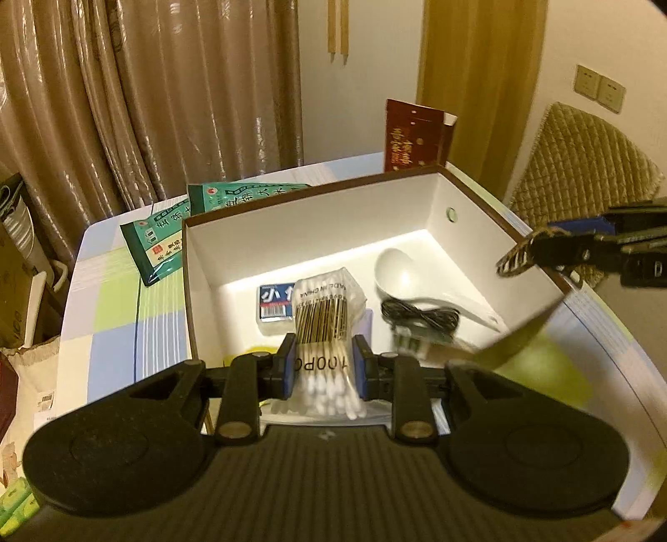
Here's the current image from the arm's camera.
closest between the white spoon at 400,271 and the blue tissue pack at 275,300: the blue tissue pack
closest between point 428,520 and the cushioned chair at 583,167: point 428,520
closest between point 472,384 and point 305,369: point 472,384
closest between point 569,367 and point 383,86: point 569,367
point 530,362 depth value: 31.7 centimetres
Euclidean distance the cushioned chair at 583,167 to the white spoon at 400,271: 72.6 centimetres
